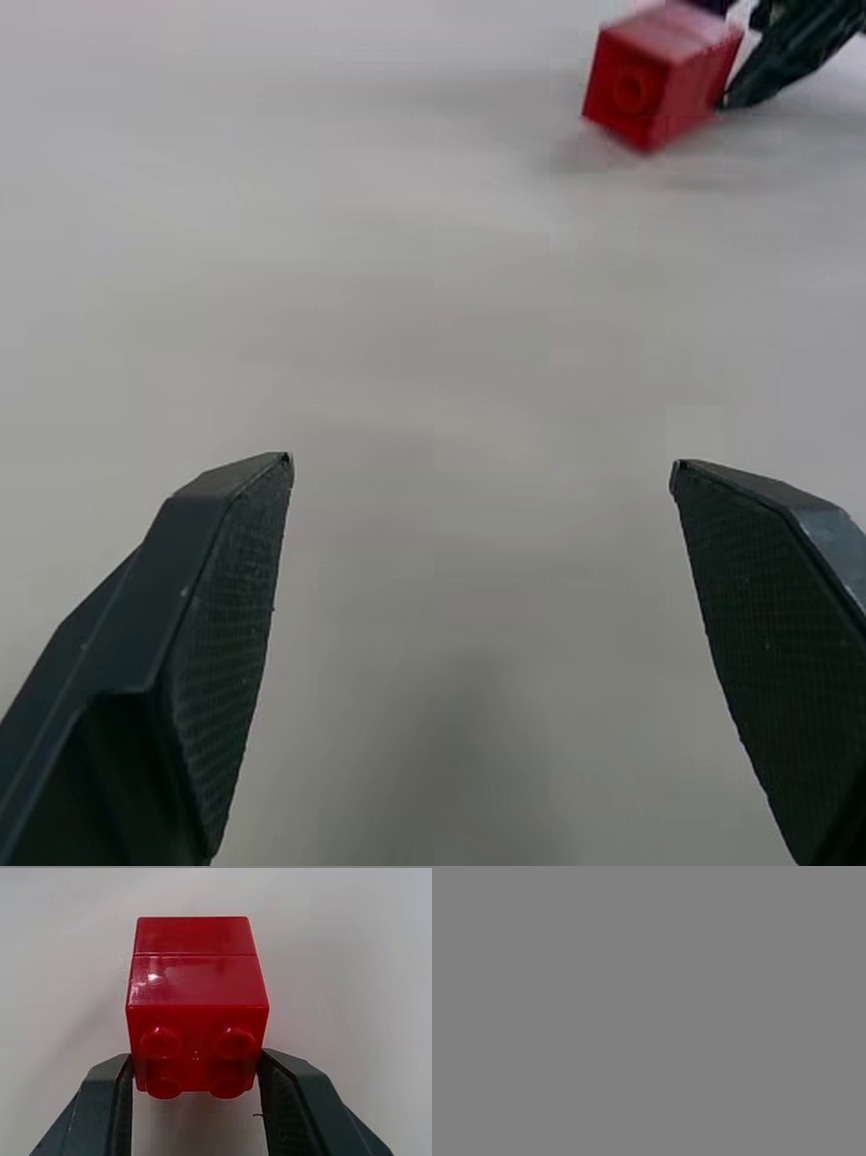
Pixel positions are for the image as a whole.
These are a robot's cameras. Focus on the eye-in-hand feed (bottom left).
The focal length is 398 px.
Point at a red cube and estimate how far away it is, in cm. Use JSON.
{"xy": [198, 1005], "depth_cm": 8.8}
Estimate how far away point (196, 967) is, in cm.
9.8
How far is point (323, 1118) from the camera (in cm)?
6.5
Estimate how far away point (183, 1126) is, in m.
0.107
